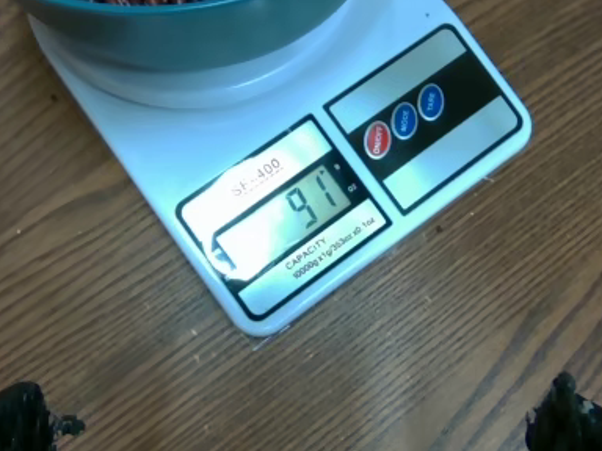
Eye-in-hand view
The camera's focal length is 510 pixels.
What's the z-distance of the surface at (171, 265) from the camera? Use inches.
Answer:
8.4 inches
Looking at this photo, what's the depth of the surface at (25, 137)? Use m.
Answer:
0.226 metres
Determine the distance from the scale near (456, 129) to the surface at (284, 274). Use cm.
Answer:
9.4 centimetres
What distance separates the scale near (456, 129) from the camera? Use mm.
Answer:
213 millimetres
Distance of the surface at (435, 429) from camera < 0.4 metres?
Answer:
Yes
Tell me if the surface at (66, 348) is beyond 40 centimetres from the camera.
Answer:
No
